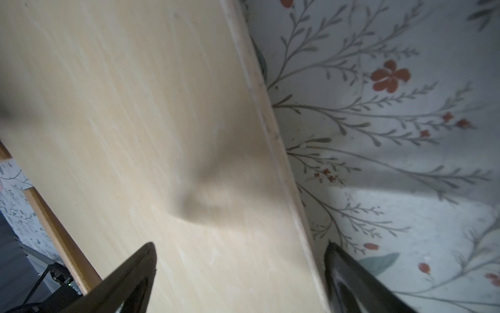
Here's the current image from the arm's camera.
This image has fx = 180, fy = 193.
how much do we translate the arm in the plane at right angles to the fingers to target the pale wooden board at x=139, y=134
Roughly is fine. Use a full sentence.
To line the gripper up with the pale wooden board at x=139, y=134, it should move 5cm to the left and 6cm up.

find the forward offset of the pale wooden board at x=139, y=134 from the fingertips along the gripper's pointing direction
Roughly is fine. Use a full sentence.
For the fingertips to be even with the pale wooden board at x=139, y=134, the arm must advance 2cm.

